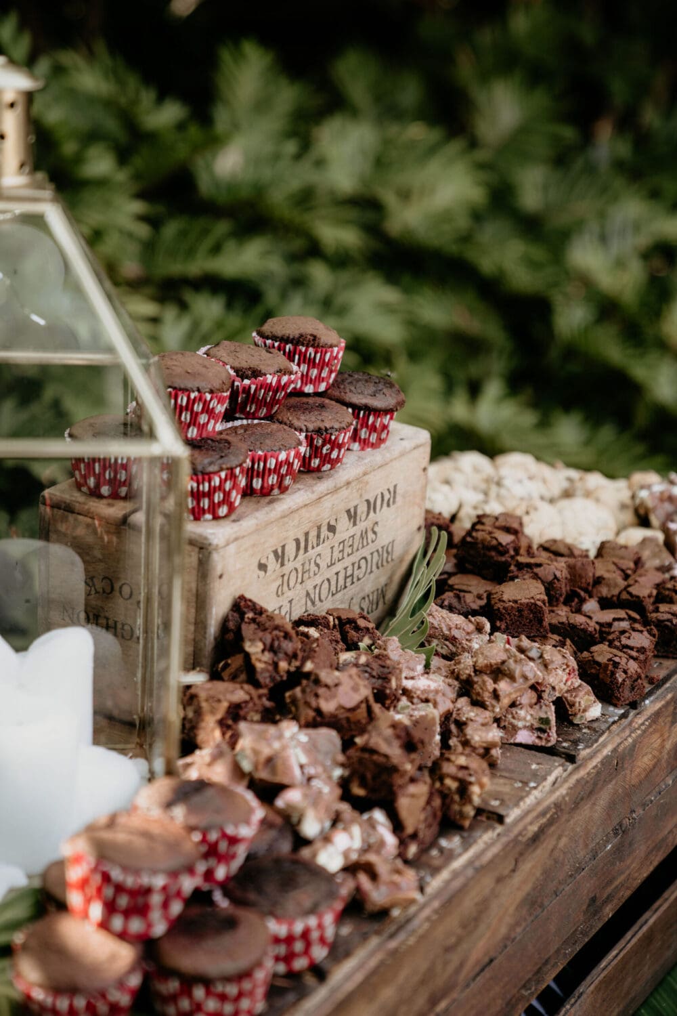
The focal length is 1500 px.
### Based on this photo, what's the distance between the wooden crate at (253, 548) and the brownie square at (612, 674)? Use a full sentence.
The direct distance between the wooden crate at (253, 548) and the brownie square at (612, 674) works out to 0.274 meters.

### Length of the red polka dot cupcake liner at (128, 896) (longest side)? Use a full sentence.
The longest visible dimension of the red polka dot cupcake liner at (128, 896) is 0.059 meters.

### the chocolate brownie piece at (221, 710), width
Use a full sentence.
The width of the chocolate brownie piece at (221, 710) is 0.051 meters.

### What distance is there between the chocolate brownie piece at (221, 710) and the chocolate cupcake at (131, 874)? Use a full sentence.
The distance of the chocolate brownie piece at (221, 710) from the chocolate cupcake at (131, 874) is about 0.163 meters.

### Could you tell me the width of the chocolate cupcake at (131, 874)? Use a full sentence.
The true width of the chocolate cupcake at (131, 874) is 0.070 meters.

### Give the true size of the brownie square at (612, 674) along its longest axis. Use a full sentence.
The estimate for the length of the brownie square at (612, 674) is 0.049 meters.

